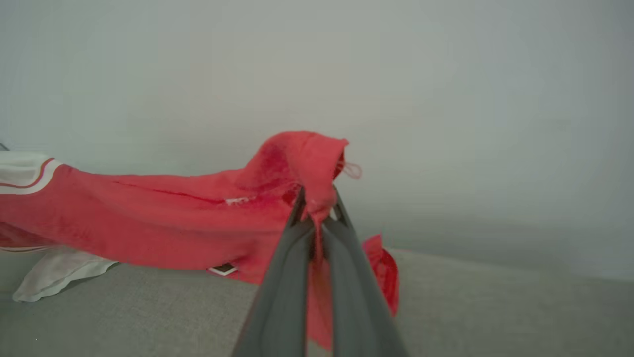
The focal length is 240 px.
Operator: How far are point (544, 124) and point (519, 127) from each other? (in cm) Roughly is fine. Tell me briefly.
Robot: 2 centimetres
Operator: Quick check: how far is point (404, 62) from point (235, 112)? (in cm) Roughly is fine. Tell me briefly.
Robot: It comes to 21 centimetres.
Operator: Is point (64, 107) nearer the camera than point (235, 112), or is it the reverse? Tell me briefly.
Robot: Going with point (235, 112).
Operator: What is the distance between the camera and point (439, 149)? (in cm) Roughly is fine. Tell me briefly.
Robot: 29 centimetres, roughly.
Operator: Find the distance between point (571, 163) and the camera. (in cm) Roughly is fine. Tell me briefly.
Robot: The depth is 27 centimetres.
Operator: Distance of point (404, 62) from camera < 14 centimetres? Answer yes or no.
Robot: no
